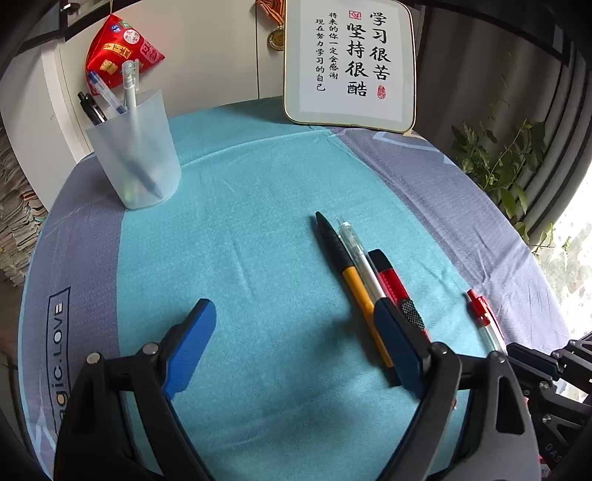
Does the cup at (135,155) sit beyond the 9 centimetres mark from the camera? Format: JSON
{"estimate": true}
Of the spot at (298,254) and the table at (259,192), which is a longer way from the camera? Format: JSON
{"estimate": "table at (259,192)"}
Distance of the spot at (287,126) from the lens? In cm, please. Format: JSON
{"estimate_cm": 27.1}
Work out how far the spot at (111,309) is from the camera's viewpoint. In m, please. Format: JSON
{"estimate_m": 0.119}
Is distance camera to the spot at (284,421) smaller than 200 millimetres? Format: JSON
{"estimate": true}
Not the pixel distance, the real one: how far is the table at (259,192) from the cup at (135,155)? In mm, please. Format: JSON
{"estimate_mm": 114}
